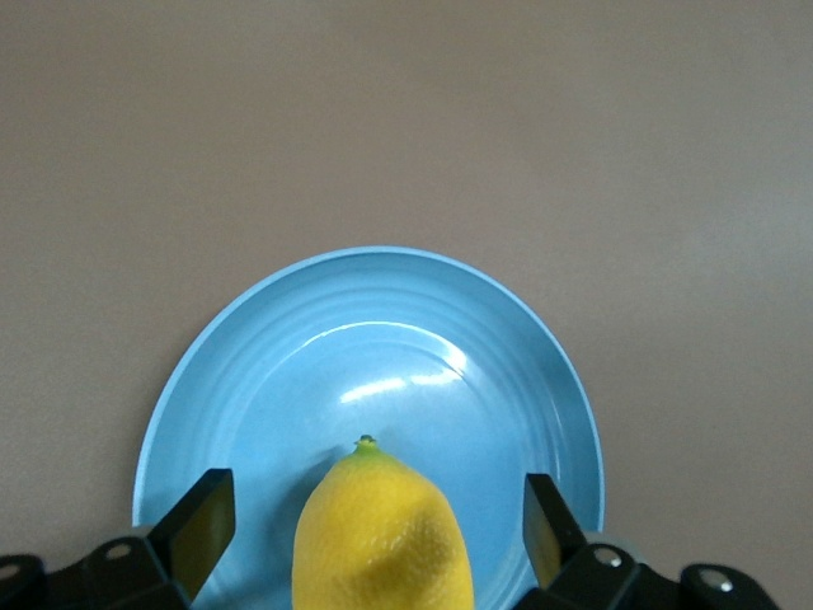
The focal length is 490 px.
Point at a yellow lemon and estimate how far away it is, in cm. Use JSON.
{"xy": [381, 534], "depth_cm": 14.7}
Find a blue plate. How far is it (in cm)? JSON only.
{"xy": [267, 369], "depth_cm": 20.6}
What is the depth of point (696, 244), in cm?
32.9
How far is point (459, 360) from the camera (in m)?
0.237
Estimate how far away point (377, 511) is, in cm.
15.3
